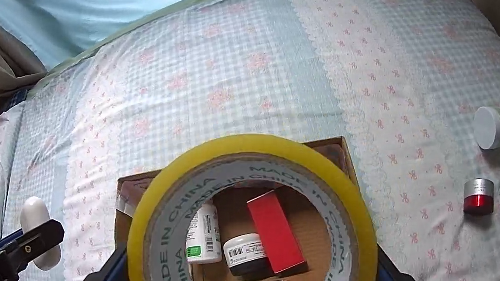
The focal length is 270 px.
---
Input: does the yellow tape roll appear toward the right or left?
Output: Left.
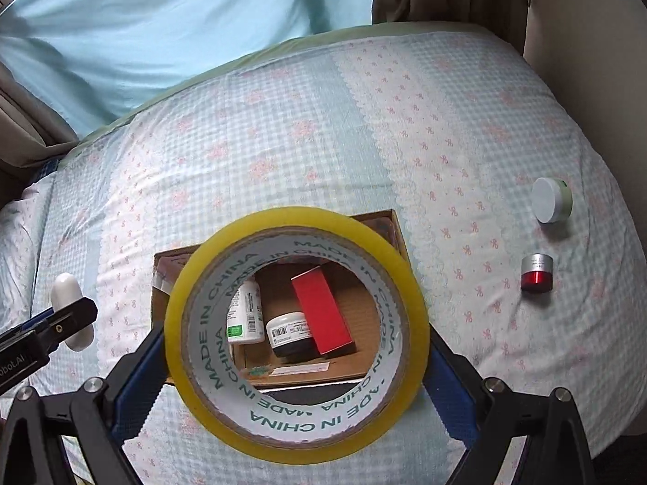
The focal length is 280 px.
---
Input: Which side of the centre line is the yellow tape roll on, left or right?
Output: Left.
